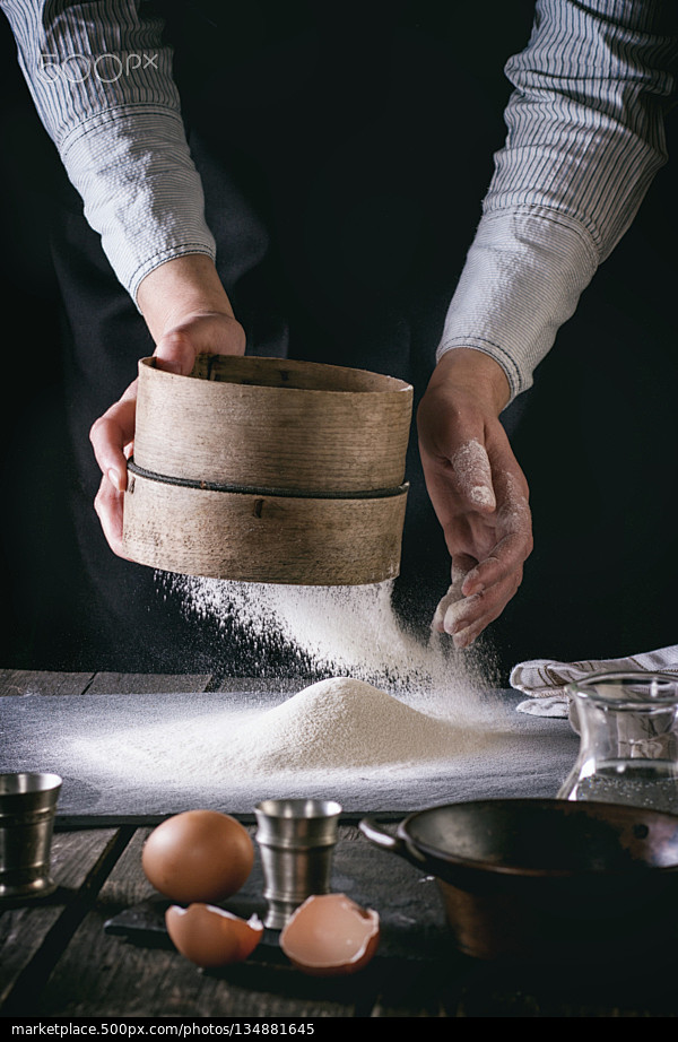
[INFO] approx. length of the pewter shot cup at [295, 852]: 2.7 in
[INFO] sensor-to-wooden sieve at [268, 472] distance: 41.5 in
[INFO] the pewter shot cup at [295, 852] physical width: 1.5 in
